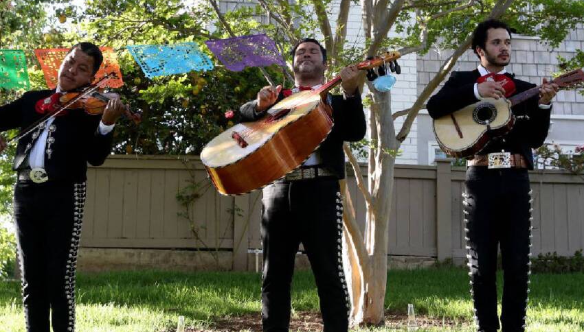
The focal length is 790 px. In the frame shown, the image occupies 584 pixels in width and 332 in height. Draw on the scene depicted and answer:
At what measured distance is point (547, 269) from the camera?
391 inches

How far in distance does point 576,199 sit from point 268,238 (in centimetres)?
731

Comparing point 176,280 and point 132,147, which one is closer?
point 176,280

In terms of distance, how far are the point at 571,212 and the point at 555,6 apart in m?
4.09

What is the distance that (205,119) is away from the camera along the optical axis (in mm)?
9879

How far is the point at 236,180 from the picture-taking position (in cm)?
402

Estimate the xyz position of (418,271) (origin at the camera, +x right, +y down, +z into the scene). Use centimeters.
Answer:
(149, 125, 939)

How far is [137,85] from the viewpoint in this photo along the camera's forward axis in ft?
32.7

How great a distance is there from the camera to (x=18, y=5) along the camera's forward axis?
14.3 metres

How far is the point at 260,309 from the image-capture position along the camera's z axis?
7.26 metres

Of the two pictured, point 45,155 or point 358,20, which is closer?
point 45,155

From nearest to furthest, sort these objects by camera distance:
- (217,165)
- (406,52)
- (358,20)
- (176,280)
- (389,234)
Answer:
(217,165) < (406,52) < (176,280) < (389,234) < (358,20)

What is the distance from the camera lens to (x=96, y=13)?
7671mm

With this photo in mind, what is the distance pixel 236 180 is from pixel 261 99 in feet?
1.82

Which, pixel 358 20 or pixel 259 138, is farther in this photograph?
pixel 358 20

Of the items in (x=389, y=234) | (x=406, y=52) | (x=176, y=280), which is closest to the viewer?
(x=406, y=52)

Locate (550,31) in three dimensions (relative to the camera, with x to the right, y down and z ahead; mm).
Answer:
(2362, -1227, 7244)

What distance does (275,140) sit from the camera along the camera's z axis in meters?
3.94

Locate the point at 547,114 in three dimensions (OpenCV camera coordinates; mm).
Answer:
(1374, -279, 4268)

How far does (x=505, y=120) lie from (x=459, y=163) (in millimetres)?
7376

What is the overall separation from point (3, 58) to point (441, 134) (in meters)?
3.47

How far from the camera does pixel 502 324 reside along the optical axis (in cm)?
427

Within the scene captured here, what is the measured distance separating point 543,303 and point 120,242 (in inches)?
196
